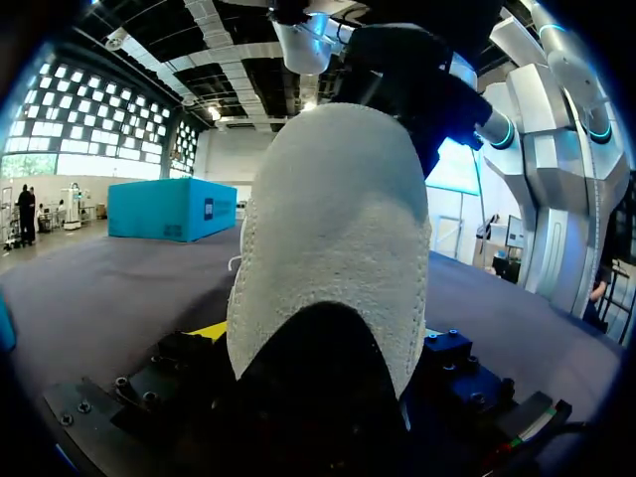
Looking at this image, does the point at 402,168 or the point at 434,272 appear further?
the point at 434,272

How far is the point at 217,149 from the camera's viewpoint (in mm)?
5807

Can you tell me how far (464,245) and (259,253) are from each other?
359.1 centimetres

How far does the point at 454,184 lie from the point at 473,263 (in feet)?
4.979

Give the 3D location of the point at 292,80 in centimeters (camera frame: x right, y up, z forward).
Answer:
(-58.3, 403.5, 405.2)

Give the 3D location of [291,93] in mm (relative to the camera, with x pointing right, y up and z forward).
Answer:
(-669, 4088, 4661)

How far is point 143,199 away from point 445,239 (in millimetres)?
3604

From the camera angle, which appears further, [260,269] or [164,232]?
[164,232]

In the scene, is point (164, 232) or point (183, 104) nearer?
point (164, 232)

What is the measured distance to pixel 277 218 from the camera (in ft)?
0.181

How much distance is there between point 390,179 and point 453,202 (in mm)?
3572

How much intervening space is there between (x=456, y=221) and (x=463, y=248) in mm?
465

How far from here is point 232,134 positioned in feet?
19.083

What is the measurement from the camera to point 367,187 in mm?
54

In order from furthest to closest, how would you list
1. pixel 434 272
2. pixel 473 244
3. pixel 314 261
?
pixel 473 244
pixel 434 272
pixel 314 261

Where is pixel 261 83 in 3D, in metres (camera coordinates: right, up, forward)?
(-1.344, 3.950, 3.973)

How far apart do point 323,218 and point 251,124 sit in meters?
7.361

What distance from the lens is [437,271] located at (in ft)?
1.112

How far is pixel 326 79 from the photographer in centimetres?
439.4

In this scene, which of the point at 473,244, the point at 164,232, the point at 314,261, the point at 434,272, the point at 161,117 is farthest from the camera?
the point at 161,117

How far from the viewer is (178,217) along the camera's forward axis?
375mm

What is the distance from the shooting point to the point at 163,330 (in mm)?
115

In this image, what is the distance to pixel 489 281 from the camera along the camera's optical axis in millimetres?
289
